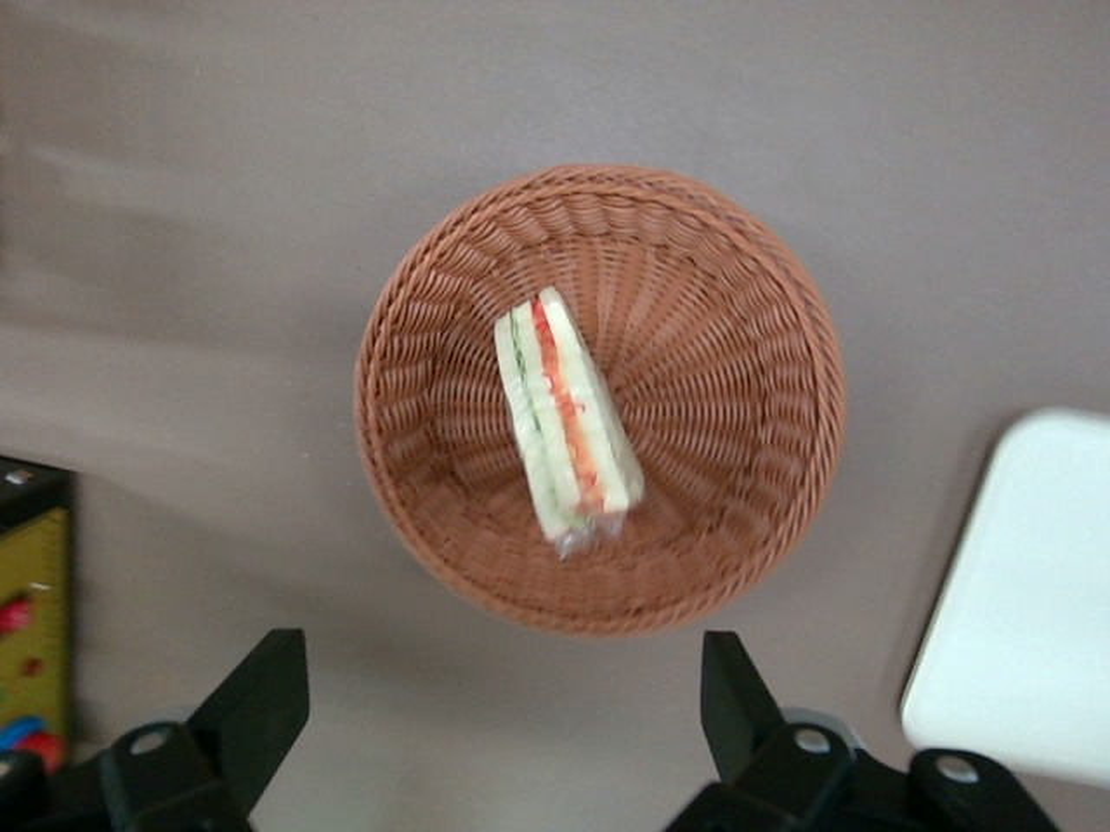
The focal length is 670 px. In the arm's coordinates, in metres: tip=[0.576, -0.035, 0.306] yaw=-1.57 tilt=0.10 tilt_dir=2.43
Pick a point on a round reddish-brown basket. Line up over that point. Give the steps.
Round reddish-brown basket: at (703, 321)
Going straight down, the gripper lands at: (560, 430)
Gap right in the image ≈ 0.086 m
Gap up in the image ≈ 0.050 m
Image right, in the arm's axes = (cos(yaw), sin(yaw)) = (cos(-1.57), sin(-1.57)) = (0.001, -1.000)
Image up, in the arm's axes = (-sin(yaw), cos(yaw)) = (1.000, 0.001)
Move = gap right × image right + gap up × image up = 0.086 × (0.001, -1.000) + 0.050 × (1.000, 0.001) = (0.050, -0.086) m
Goal = tip + move = (0.576, -0.035) + (0.050, -0.086) = (0.626, -0.121) m
Length of the move = √(0.050² + (-0.086)²) = 0.099 m
Lined up to begin with (within 0.02 m)? 0.099 ≥ 0.02, so no
